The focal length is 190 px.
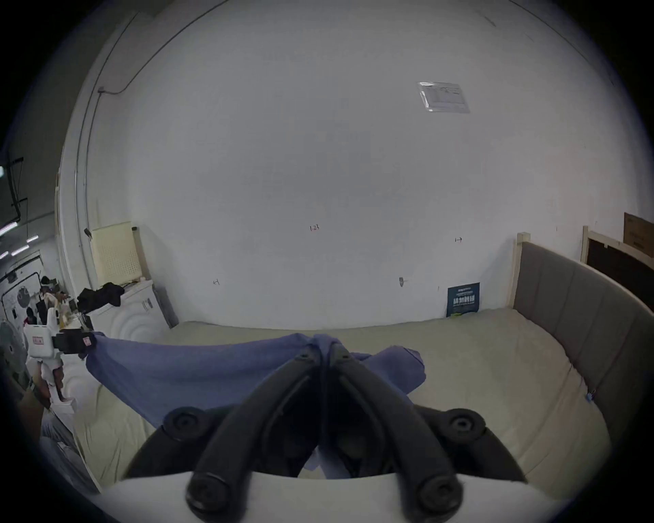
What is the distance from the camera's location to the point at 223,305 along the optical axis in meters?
1.018

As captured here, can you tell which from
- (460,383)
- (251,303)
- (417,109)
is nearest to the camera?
(460,383)

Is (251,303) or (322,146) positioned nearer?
(322,146)

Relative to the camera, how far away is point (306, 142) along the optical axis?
2.307 ft

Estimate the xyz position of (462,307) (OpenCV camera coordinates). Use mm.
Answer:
(639, 218, 758)

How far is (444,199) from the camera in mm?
667

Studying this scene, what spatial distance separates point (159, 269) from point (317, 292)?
1231 millimetres

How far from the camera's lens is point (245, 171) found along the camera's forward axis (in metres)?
0.782

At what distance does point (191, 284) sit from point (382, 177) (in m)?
1.240

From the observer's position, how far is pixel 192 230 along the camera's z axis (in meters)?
0.929

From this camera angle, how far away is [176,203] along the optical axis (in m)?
0.906

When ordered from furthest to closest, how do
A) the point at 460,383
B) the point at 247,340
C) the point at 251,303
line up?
the point at 251,303 → the point at 247,340 → the point at 460,383

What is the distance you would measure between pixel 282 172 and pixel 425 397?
3.144 ft

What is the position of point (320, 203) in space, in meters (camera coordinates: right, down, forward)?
(-0.028, -0.238, 0.767)

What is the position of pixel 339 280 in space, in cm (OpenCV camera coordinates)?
(5.5, 8.2, 84.0)

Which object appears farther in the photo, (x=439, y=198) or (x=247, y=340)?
(x=247, y=340)

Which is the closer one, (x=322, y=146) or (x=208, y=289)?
(x=322, y=146)

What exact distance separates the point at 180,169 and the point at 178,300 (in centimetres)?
90.7

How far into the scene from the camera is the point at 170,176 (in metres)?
0.864

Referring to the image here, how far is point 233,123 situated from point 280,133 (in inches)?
11.15

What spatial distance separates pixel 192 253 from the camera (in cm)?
97.4

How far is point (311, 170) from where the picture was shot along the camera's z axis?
734 millimetres

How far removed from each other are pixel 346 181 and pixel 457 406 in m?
0.843
